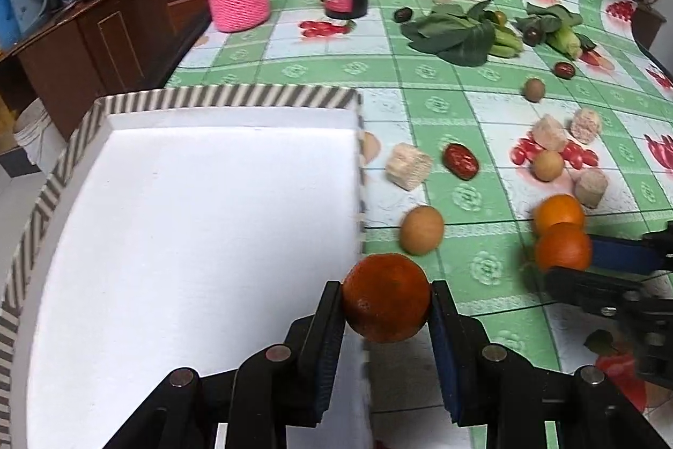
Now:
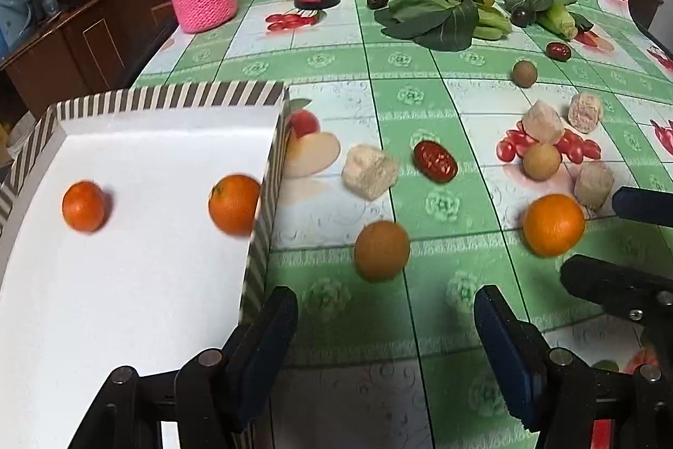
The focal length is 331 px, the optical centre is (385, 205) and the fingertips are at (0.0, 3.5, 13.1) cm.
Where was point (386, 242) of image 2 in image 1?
[427, 223]
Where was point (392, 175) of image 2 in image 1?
[426, 171]
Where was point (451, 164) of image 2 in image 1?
[475, 164]
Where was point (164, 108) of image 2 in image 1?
[233, 106]
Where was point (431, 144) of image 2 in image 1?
[458, 146]
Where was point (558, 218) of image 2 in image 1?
[562, 214]
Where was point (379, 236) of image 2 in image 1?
[421, 219]
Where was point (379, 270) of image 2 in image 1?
[420, 246]
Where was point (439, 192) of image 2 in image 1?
[464, 187]
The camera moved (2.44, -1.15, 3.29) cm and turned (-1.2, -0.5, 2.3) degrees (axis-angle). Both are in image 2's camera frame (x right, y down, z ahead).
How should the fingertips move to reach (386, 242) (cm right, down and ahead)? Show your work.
Same point in image 1: (427, 223)
Lens distortion: small
With the camera's turn undone = (427, 223) rotated by (1.2, 0.5, -2.3) degrees = (430, 214)
Disparity in x = 430 − 386 = 44 px
Pixels from centre = 430 − 385 = 45 px
Depth = (focal length × move right − pixels from centre × move ahead) ÷ disparity = (331 × 2.44 − 45 × 3.29) ÷ 44 = (807.64 − 148.05) ÷ 44 = 659.59 ÷ 44 = 15.0 cm
Right of the camera = (x − centre x) × depth ÷ focal length = (386 − 385) × 15.0 ÷ 331 = 0.0 cm
Down from the camera = (y − centre y) × depth ÷ focal length = (242 − 205) × 15.0 ÷ 331 = 1.7 cm
From the fingertips = (right, down, depth) − fingertips = (0.0, 1.7, 15.0) − (0.0, 3.5, 13.1) = (0.0, -1.8, 1.9) cm
Between the fingers? no
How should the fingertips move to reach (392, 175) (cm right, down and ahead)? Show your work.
Same point in image 1: (426, 171)
Lens distortion: small
With the camera's turn undone = (426, 171) rotated by (1.2, 0.5, -2.3) degrees = (427, 162)
Disparity in x = 427 − 392 = 35 px
Pixels from centre = 427 − 385 = 42 px
Depth = (focal length × move right − pixels from centre × move ahead) ÷ disparity = (331 × 2.44 − 42 × 3.29) ÷ 35 = (807.64 − 138.18) ÷ 35 = 669.46 ÷ 35 = 19.1 cm
Right of the camera = (x − centre x) × depth ÷ focal length = (392 − 385) × 19.1 ÷ 331 = 0.4 cm
Down from the camera = (y − centre y) × depth ÷ focal length = (175 − 205) × 19.1 ÷ 331 = -1.7 cm
From the fingertips = (right, down, depth) − fingertips = (0.4, -1.7, 19.1) − (0.0, 3.5, 13.1) = (0.4, -5.2, 6.0) cm
Between the fingers? no
